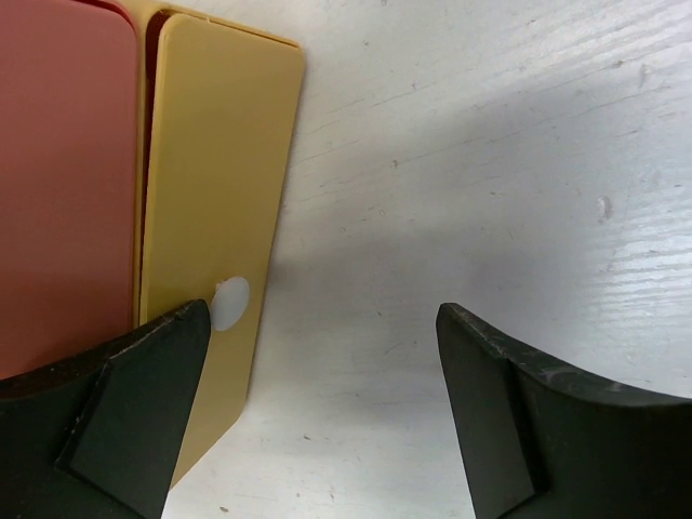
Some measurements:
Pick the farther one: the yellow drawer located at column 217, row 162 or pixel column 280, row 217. Pixel column 280, row 217.
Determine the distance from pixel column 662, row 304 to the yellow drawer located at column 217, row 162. 14.3 centimetres.
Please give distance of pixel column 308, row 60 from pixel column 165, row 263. 9.2 centimetres.
